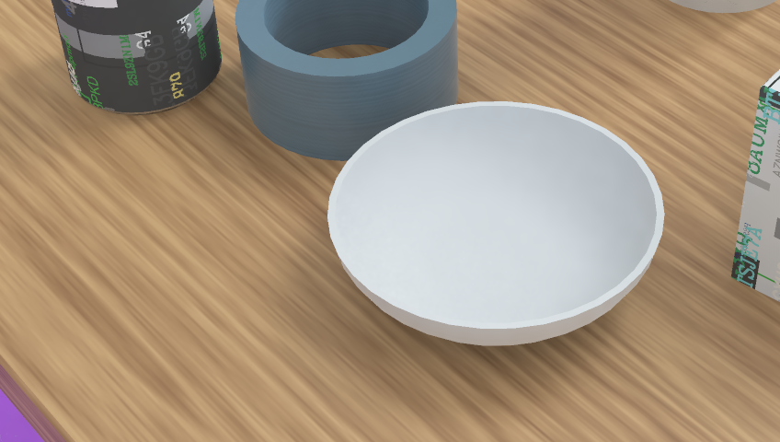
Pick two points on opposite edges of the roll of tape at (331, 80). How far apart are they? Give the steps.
Actual span: about 9.8 cm
Edges: (244, 80), (457, 80)
Span in the image = 457 - 244 = 213 px
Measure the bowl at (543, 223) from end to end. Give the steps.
Actual span: about 13.2 cm
Edges: (328, 223), (662, 223)
Span in the image = 662 - 328 = 334 px
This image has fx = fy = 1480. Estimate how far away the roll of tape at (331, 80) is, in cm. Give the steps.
Depth = focal length * actual span / span in the image = 1480 * 9.8 / 213 = 68.1 cm
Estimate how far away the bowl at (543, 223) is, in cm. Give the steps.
Depth = focal length * actual span / span in the image = 1480 * 13.2 / 334 = 58.5 cm
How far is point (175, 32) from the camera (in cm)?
67.8
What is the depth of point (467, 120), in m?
0.644
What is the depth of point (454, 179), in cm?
64.5
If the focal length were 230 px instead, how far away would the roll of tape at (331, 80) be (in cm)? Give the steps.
Depth = focal length * actual span / span in the image = 230 * 9.8 / 213 = 10.6 cm
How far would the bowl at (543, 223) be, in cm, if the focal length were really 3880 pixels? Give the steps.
Depth = focal length * actual span / span in the image = 3880 * 13.2 / 334 = 153.3 cm
